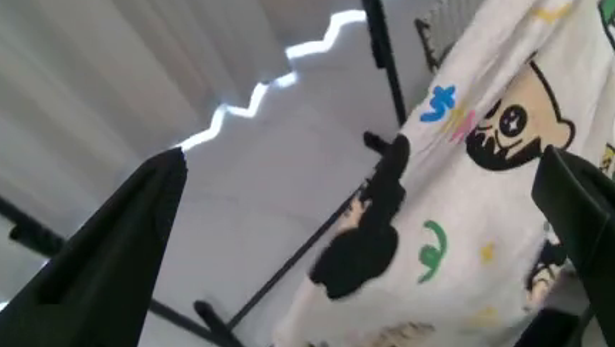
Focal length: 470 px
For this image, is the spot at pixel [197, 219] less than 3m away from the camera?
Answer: yes
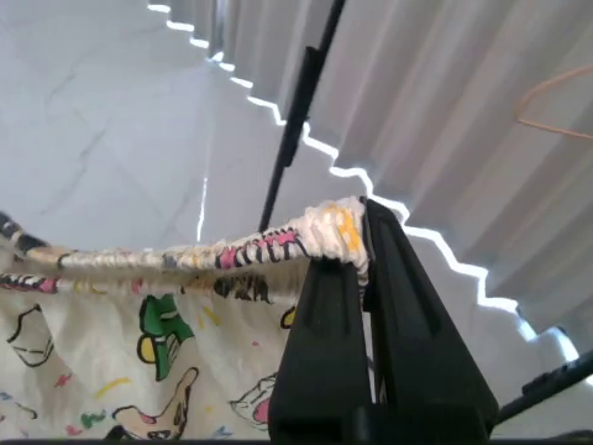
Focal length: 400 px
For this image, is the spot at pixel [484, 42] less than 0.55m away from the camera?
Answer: no
